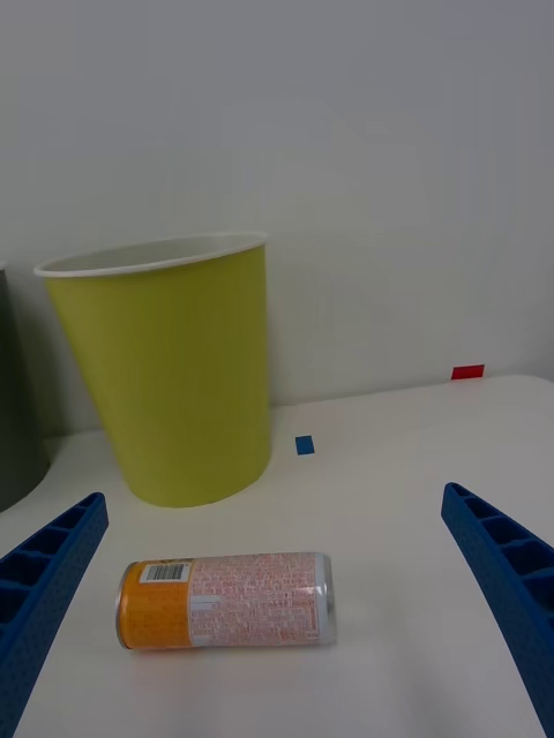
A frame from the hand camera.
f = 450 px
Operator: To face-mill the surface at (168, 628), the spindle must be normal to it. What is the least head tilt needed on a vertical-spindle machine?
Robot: approx. 73°
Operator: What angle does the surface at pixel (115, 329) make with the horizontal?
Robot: approx. 82°
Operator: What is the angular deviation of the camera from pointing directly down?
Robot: approx. 68°
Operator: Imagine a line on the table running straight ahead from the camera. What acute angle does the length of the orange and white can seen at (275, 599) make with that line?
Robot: approx. 86°
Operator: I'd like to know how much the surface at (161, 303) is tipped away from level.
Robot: approx. 81°
